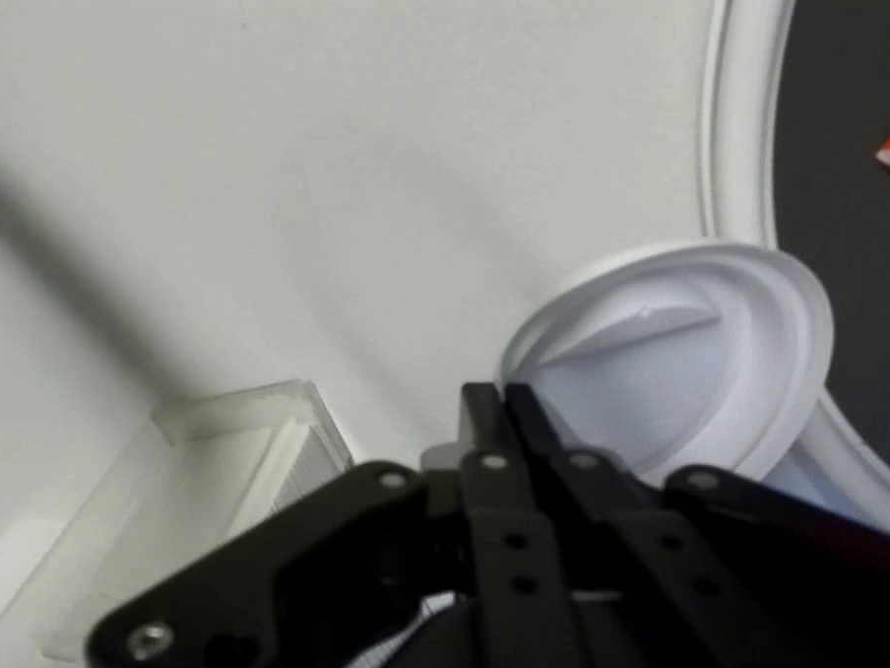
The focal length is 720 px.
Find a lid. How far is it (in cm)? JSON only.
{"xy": [670, 358], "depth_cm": 19.1}
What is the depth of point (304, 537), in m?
0.105
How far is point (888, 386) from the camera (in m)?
0.244
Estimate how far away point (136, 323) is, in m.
0.343
